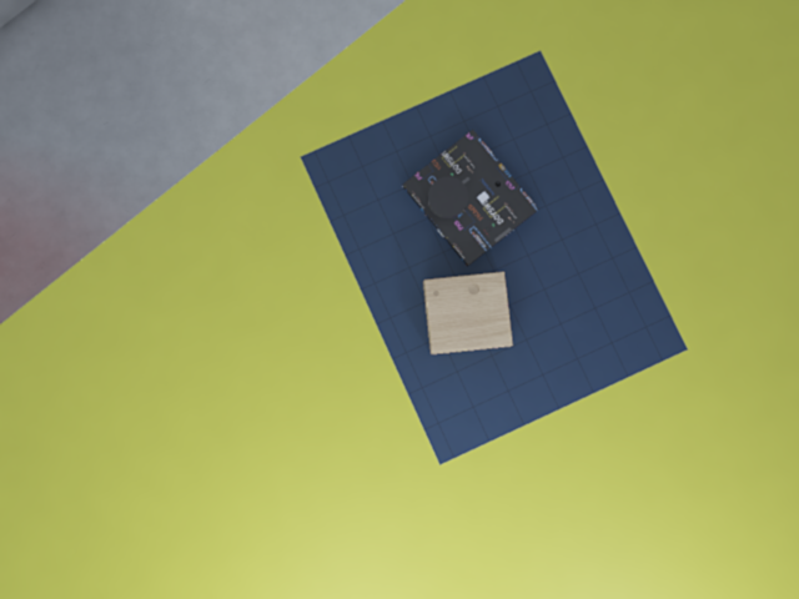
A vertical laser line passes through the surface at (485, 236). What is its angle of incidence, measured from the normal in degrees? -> 0°
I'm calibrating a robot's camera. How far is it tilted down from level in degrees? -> 85°
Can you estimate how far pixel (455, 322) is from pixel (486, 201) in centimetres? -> 16 centimetres
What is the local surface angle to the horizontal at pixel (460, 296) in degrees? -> 0°
